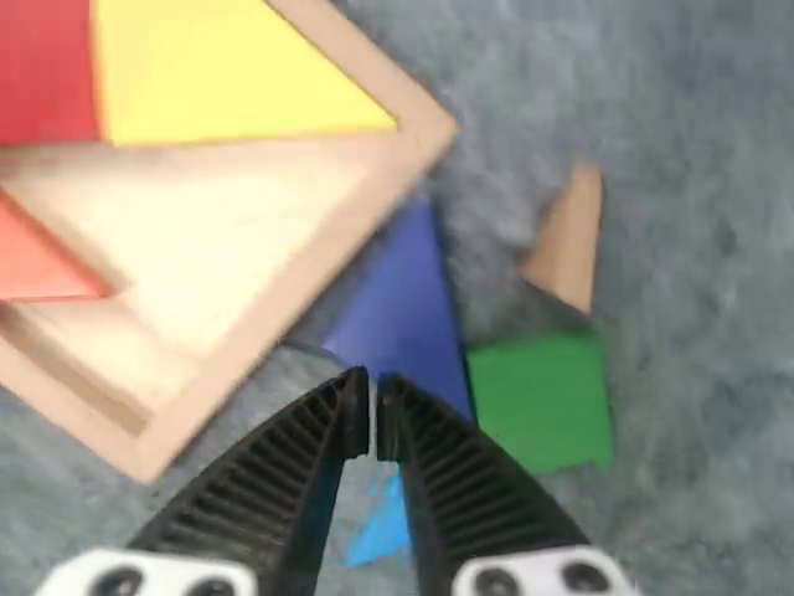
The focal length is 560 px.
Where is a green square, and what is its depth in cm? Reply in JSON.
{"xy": [540, 400], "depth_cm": 15.0}
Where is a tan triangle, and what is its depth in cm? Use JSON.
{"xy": [570, 243], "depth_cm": 14.2}
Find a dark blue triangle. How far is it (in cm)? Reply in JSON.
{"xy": [405, 309], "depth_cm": 14.5}
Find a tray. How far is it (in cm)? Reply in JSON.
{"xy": [410, 132], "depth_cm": 14.2}
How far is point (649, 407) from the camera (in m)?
0.159
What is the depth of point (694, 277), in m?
0.156
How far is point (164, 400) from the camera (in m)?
0.147
